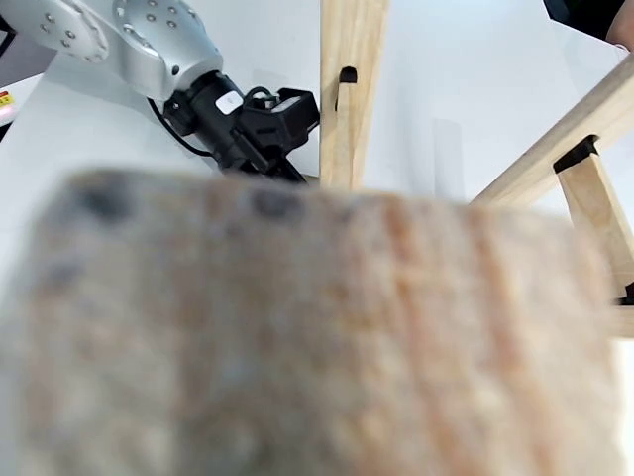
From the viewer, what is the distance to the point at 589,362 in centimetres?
5.3

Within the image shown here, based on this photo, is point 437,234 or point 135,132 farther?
point 135,132

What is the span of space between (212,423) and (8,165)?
1.104 ft

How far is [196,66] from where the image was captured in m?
0.21

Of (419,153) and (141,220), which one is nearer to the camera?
(141,220)

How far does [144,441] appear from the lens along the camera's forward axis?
0.05m

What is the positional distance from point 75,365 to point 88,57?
9.84 inches

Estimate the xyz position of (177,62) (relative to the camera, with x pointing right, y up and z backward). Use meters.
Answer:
(-0.097, 0.128, -0.203)

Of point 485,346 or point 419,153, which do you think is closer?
point 485,346

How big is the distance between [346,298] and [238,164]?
7.53 inches

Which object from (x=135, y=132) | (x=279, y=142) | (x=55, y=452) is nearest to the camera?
(x=55, y=452)

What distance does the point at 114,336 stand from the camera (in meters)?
0.06

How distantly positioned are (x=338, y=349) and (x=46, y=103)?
0.38 metres

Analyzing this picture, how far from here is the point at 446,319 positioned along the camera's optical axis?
0.197ft

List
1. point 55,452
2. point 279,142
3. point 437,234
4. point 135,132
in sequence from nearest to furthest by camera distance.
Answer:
1. point 55,452
2. point 437,234
3. point 279,142
4. point 135,132

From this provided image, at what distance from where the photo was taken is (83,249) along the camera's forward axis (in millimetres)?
65

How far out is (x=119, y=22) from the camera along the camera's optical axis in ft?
0.62

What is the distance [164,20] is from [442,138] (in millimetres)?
285

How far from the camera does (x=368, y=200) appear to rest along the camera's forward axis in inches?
2.79

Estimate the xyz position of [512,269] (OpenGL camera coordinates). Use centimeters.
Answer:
(4.1, -0.4, -6.5)

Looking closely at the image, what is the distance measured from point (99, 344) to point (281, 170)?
189 millimetres

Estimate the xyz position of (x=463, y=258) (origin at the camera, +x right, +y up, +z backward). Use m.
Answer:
(0.031, -0.001, -0.066)

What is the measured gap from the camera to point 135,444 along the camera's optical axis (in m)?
0.05
